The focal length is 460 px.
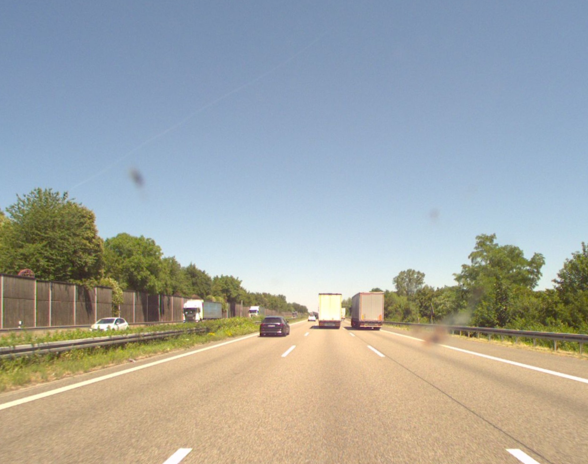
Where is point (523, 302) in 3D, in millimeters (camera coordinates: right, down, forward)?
(16780, 5063, 32142)

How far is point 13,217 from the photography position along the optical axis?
48422 millimetres

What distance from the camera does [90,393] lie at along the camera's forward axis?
29.8 ft

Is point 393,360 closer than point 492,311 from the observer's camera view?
Yes

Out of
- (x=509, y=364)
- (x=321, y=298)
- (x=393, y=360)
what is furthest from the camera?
(x=321, y=298)

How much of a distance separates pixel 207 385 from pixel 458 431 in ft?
19.9

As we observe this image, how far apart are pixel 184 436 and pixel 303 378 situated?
5.42 meters

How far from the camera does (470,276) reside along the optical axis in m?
41.6

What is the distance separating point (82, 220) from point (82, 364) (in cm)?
4774

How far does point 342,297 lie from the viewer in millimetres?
49749

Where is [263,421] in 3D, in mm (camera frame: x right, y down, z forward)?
(-431, 2697, 6317)

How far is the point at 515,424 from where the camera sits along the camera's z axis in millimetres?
5736

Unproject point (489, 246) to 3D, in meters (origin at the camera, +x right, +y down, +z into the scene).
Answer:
(19.43, 1.44, 44.75)

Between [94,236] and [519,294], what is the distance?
162 ft

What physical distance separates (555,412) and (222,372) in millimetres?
8431

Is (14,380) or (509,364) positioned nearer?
(14,380)

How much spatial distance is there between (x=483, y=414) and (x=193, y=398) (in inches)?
200

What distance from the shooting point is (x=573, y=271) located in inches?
1094

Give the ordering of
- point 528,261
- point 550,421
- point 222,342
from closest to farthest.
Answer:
point 550,421, point 222,342, point 528,261

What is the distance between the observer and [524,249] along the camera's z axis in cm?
4280

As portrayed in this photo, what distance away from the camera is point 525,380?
983cm

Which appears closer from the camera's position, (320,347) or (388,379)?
(388,379)

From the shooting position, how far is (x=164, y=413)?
7.10 meters
